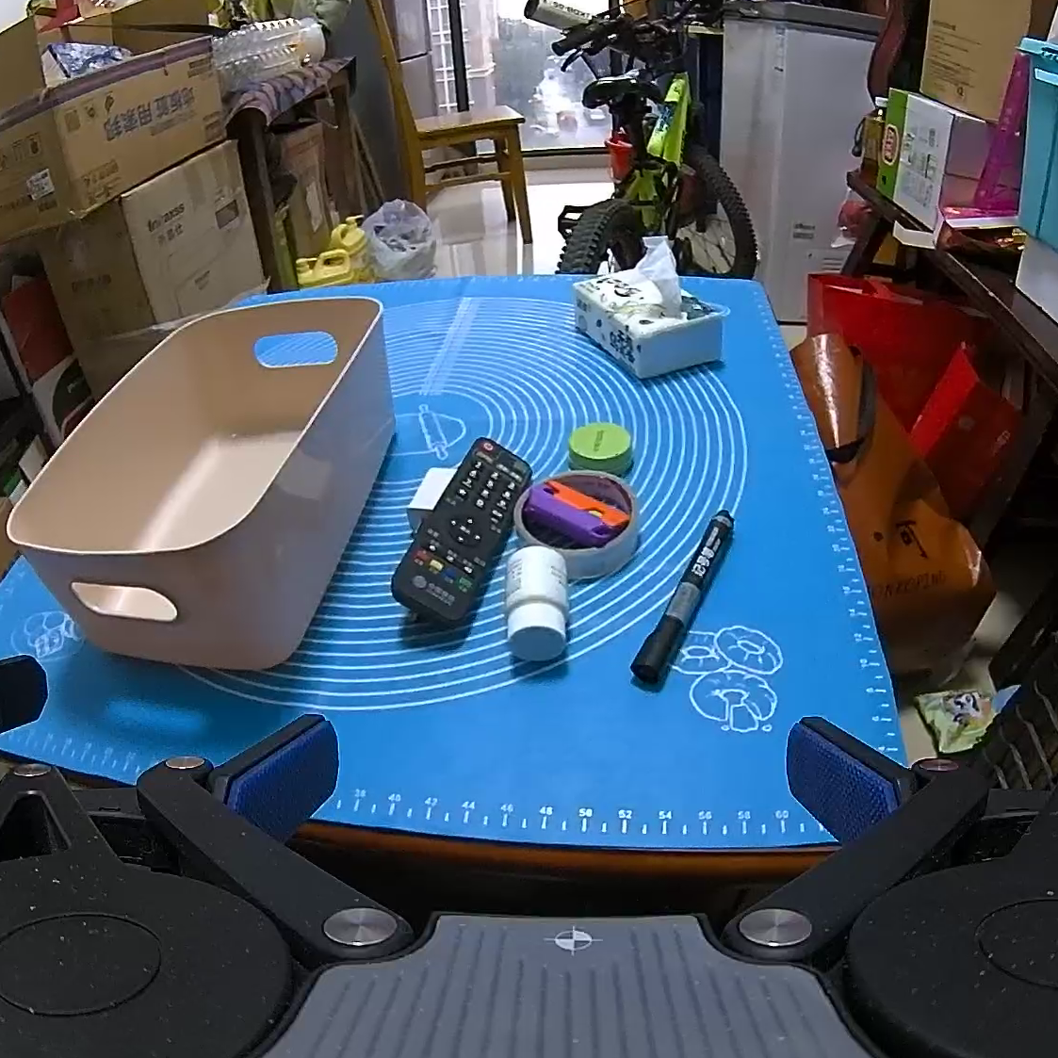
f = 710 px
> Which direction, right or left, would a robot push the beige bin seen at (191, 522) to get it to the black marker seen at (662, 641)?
right
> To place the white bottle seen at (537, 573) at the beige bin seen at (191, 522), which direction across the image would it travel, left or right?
left
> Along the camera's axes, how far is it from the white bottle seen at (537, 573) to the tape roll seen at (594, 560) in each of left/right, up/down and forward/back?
right 34 mm / up 8 mm / forward 38 mm
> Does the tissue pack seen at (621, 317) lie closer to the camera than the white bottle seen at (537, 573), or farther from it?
farther
